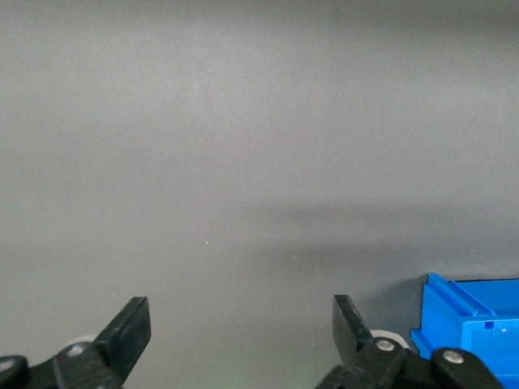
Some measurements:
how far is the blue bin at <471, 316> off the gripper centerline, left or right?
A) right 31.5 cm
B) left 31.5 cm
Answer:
A)
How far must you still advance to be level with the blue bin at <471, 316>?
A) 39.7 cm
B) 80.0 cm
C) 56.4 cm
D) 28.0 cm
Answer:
D)
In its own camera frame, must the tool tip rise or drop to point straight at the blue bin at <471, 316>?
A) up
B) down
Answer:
B)
